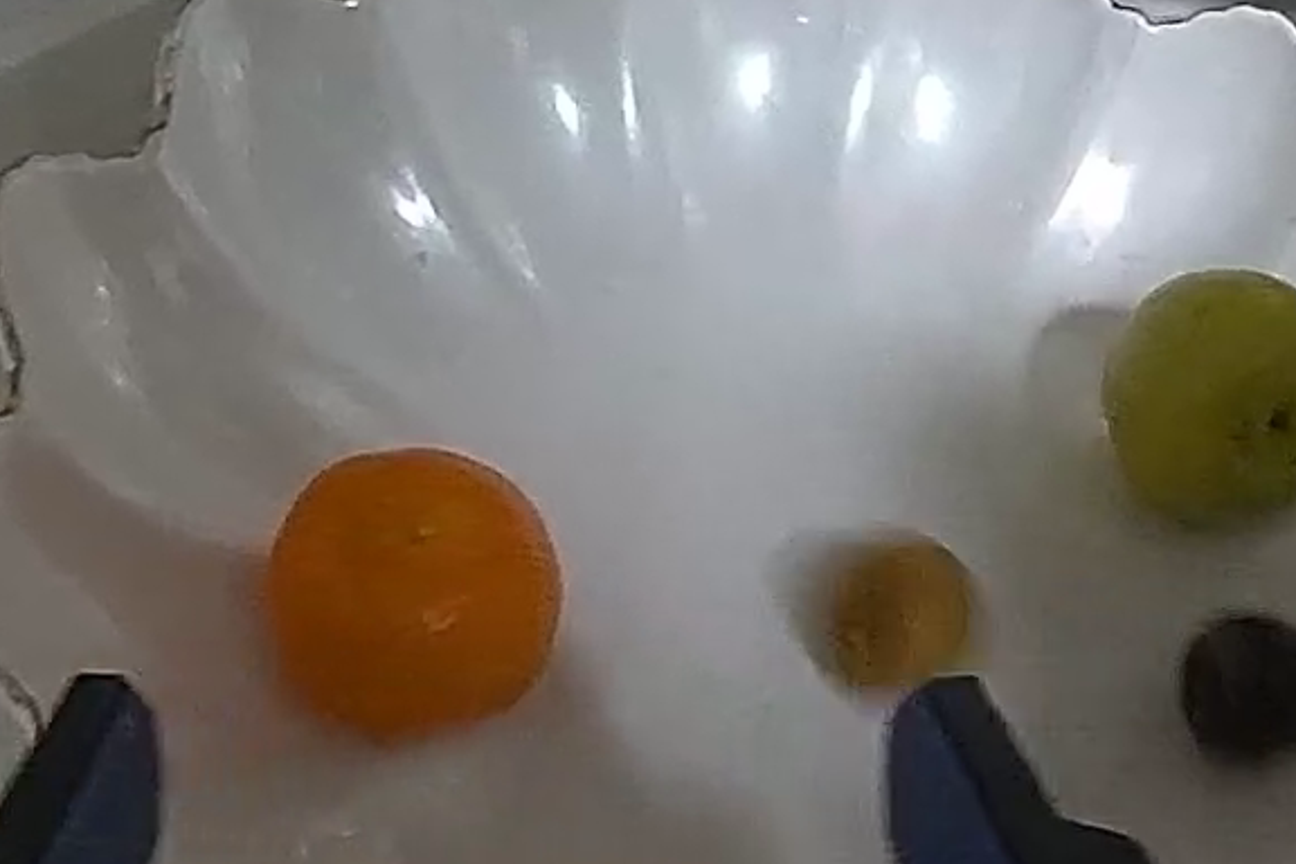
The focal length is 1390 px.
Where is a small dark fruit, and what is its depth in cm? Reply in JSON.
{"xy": [1261, 685], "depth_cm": 19.6}
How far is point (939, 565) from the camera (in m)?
0.232
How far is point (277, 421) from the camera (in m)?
0.236
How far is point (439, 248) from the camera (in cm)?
26.8
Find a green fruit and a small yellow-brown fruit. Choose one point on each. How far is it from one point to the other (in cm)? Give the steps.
Green fruit: at (1227, 397), depth ≈ 22.0 cm
Small yellow-brown fruit: at (901, 610), depth ≈ 22.5 cm
Difference across the image ≈ 6.9 cm
Depth difference = 22.5 - 22.0 = 0.5 cm
Distance = √(difference across the image² + depth difference²) = √(6.9² + 0.5²) = 6.9 cm
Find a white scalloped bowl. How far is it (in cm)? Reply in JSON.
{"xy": [766, 167], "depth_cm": 29.1}
